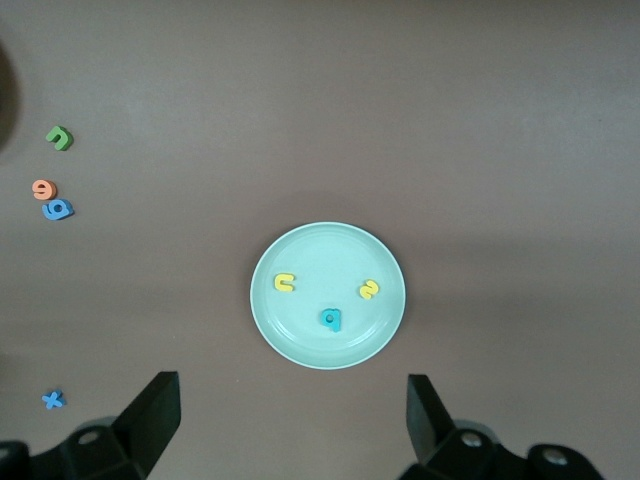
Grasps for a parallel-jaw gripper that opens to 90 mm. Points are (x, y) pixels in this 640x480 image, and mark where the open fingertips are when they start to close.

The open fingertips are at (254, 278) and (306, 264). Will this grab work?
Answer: No

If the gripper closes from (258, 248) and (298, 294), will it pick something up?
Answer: Yes

